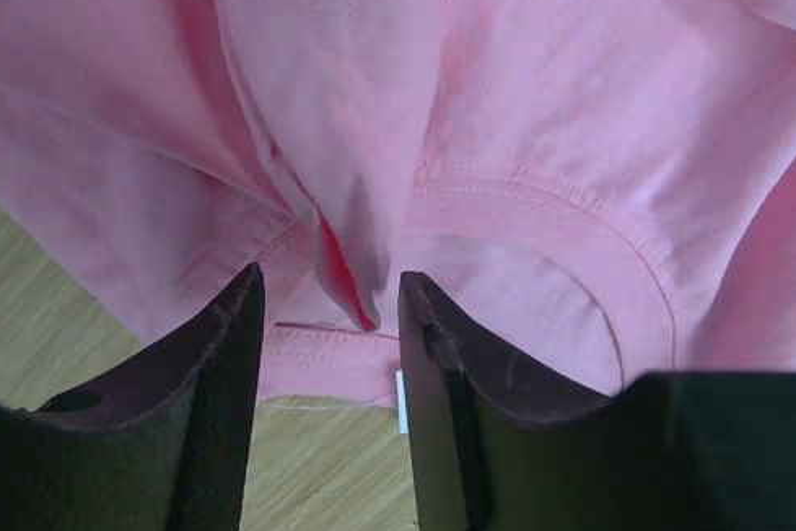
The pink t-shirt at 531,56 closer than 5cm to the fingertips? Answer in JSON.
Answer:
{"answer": false}
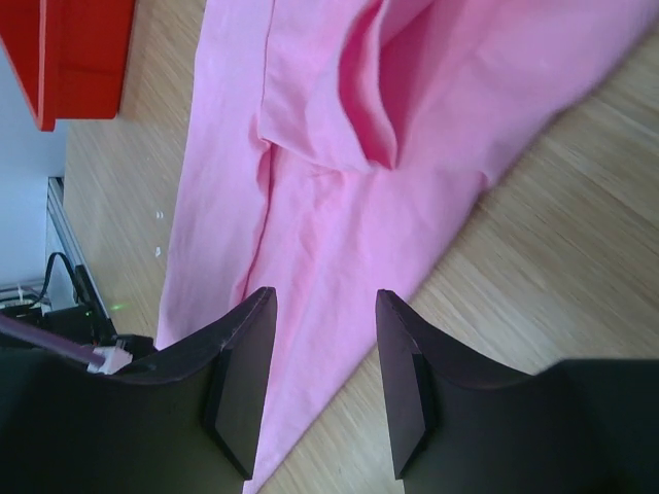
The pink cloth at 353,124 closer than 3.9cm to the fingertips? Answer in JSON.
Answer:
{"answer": false}
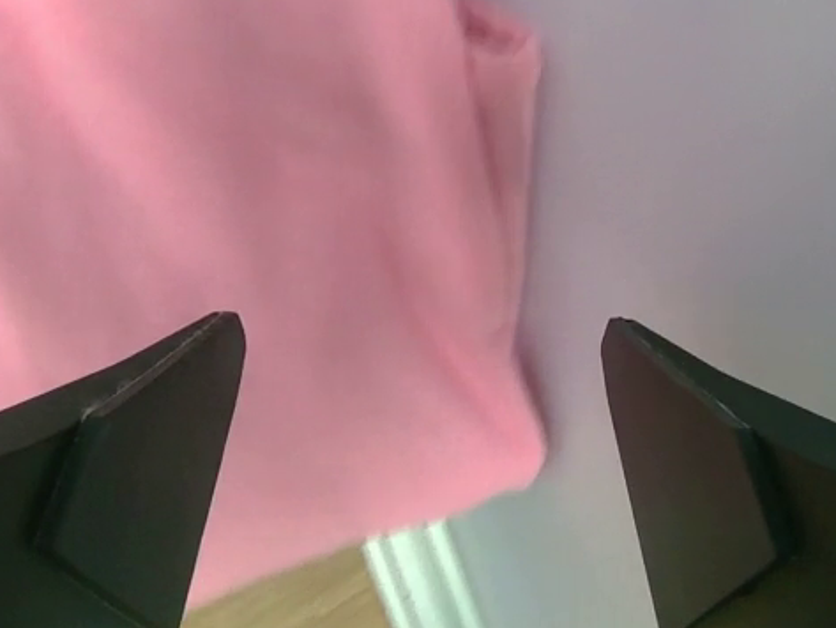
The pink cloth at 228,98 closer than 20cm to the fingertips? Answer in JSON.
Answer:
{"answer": true}
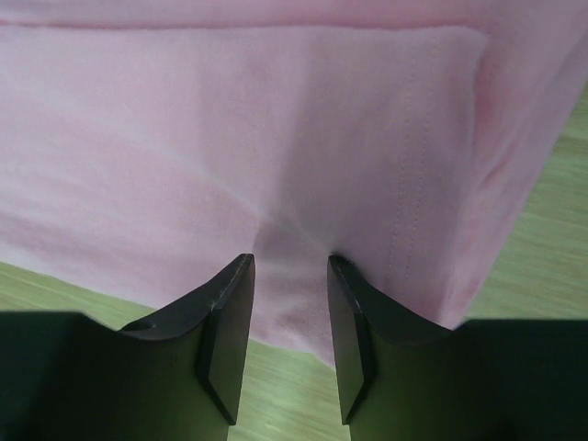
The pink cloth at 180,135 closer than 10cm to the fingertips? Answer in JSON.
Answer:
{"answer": true}
